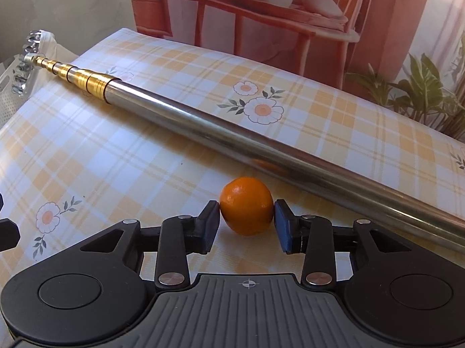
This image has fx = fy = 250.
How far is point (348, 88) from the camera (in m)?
0.565
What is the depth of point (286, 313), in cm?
4.6
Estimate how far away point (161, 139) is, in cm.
22.1
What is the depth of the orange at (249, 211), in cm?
14.2
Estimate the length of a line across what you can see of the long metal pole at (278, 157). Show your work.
Actual size: about 2.5 cm
Opposite edges: (271, 175), (284, 144)
Size in the image = sqrt((284 - 271)^2 + (175 - 144)^2) = 34 px
